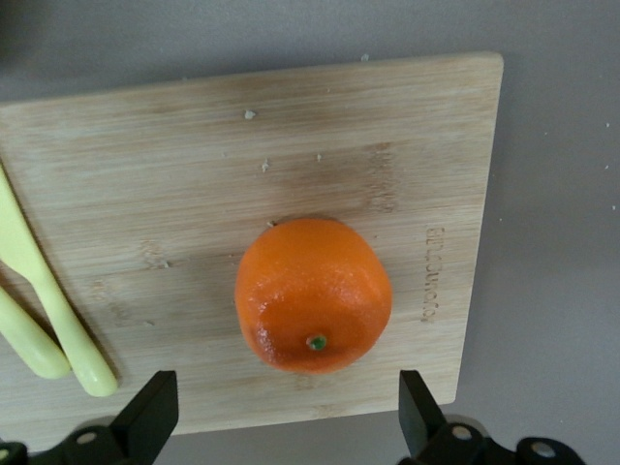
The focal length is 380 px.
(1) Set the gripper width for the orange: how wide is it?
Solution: Approx. 7.2 centimeters.
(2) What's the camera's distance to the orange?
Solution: Approx. 15.5 centimeters.
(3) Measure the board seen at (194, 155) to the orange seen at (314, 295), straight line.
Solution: Approx. 8.6 centimeters.
